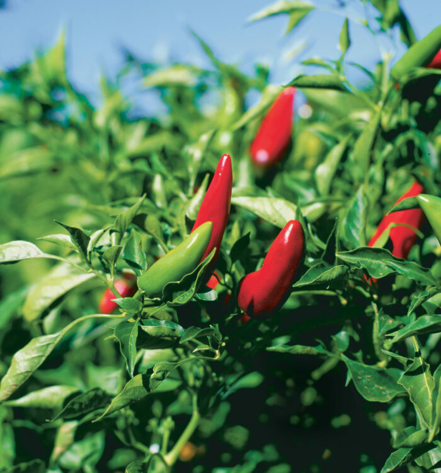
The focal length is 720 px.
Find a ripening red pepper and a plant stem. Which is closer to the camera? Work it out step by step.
Ripening red pepper: at (217, 205), depth ~ 44.2 cm
Plant stem: at (184, 435), depth ~ 51.3 cm
Depths: 44.2 < 51.3
Answer: ripening red pepper
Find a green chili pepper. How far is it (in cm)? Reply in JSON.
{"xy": [176, 262], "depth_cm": 42.4}
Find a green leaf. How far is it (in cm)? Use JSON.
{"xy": [385, 264], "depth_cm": 43.9}
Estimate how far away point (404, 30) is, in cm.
56.1
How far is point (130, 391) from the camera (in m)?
0.426
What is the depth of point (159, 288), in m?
0.433
